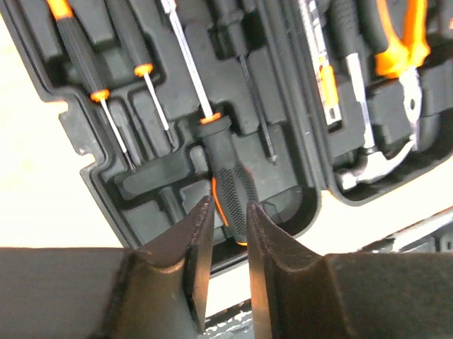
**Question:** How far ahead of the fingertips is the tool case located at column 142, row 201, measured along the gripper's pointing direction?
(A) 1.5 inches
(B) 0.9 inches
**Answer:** (B)

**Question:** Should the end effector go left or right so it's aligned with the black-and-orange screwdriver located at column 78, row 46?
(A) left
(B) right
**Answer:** (A)

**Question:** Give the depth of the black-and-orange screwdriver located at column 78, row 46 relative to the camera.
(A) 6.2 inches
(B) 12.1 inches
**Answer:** (A)

